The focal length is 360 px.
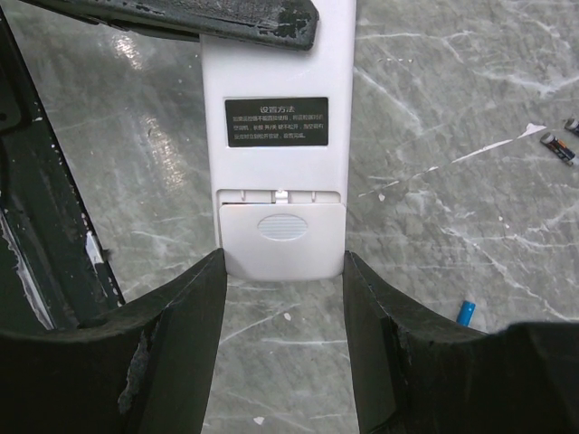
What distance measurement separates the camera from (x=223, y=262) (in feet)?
0.436

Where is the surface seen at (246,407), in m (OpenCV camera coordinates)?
(-0.048, 0.185, 0.340)

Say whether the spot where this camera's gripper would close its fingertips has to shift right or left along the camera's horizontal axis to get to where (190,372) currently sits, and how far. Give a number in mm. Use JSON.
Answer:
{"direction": "left", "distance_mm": 22}

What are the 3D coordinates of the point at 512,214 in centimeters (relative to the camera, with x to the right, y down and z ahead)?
(21.2, 0.0, 34.6)

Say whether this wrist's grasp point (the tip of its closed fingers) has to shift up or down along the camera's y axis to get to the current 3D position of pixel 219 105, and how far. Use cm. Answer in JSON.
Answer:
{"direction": "up", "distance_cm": 5.6}

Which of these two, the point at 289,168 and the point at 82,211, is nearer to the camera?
the point at 289,168

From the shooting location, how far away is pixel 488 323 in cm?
35.3

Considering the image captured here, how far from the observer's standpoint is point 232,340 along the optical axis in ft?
1.096

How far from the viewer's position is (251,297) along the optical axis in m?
0.332

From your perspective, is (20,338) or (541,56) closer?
(20,338)

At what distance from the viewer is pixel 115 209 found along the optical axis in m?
0.316

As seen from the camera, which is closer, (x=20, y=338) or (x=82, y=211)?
(x=20, y=338)

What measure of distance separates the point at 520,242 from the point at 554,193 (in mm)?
58

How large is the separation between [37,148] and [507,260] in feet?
1.467

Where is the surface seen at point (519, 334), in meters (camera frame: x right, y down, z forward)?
(0.021, 0.011, 0.033)

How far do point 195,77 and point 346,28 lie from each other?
0.762 feet

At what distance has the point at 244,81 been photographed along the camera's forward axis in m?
0.120

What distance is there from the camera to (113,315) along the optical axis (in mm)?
82

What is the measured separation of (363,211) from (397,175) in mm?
46

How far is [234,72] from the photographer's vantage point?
4.68 inches

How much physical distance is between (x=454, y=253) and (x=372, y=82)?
18.1 cm

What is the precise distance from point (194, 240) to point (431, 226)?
0.223 metres

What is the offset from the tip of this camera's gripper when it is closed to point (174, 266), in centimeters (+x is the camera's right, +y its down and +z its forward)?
(-10.6, 2.8, 17.5)

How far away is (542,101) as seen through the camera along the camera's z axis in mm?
339

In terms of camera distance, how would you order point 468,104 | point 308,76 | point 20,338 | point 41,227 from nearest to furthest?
1. point 20,338
2. point 308,76
3. point 41,227
4. point 468,104

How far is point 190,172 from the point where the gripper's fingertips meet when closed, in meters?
0.200

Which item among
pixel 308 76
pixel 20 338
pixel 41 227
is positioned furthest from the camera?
pixel 41 227
